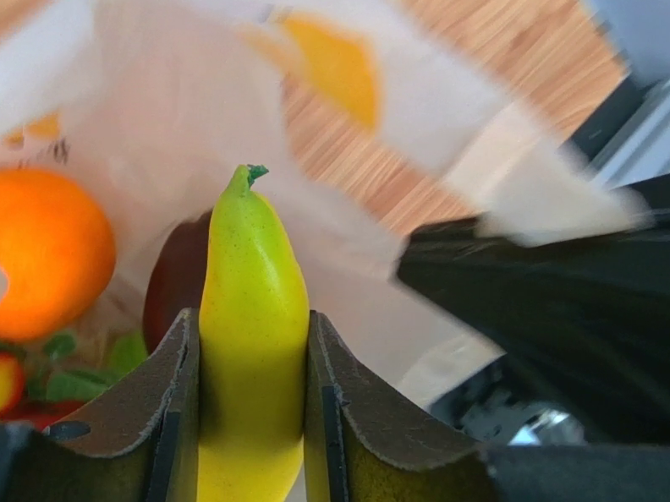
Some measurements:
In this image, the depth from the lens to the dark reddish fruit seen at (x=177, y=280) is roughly 0.21 m.
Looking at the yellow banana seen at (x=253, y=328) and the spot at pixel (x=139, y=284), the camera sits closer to the yellow banana seen at (x=253, y=328).
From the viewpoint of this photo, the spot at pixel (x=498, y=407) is 0.39 m away.
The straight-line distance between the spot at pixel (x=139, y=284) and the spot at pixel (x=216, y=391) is 0.14 m.
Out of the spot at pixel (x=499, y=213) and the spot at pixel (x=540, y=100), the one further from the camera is the spot at pixel (x=540, y=100).
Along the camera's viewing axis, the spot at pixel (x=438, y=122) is 0.11 m out.
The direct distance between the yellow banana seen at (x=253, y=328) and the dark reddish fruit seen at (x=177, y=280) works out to 0.10 m.
